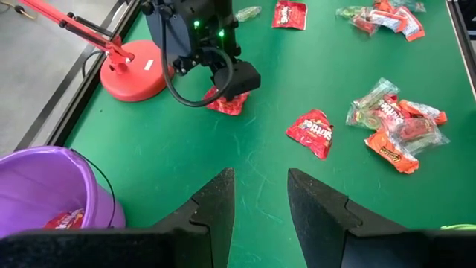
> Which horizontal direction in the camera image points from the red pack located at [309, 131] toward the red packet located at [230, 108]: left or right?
left
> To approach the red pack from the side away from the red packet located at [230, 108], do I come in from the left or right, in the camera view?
right
